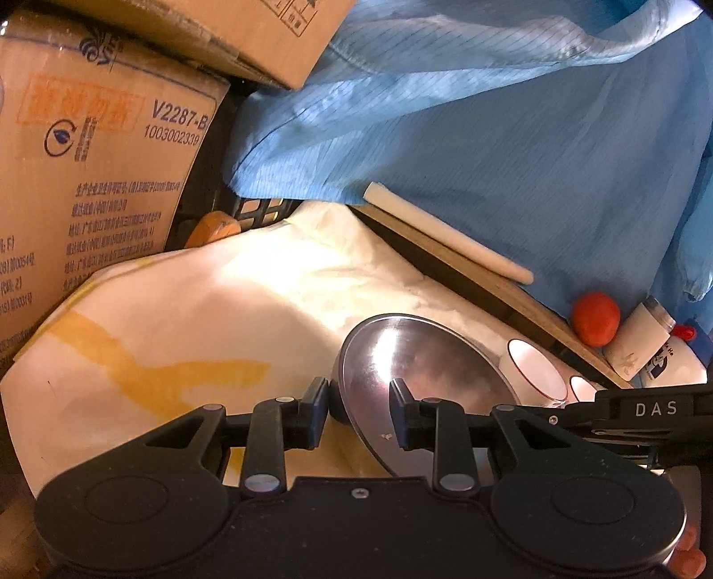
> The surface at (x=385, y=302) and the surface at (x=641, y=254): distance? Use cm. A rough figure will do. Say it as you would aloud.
thirty-four centimetres
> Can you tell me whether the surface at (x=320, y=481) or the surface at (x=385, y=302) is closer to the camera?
the surface at (x=320, y=481)
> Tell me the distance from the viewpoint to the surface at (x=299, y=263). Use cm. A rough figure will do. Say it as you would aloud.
thirty centimetres
